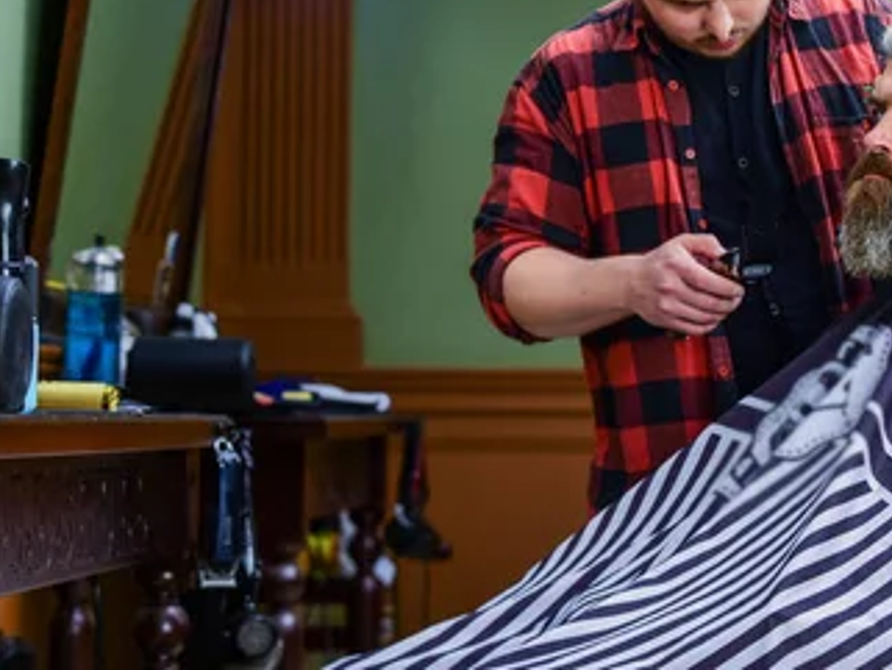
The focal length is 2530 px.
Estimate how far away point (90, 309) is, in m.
3.963
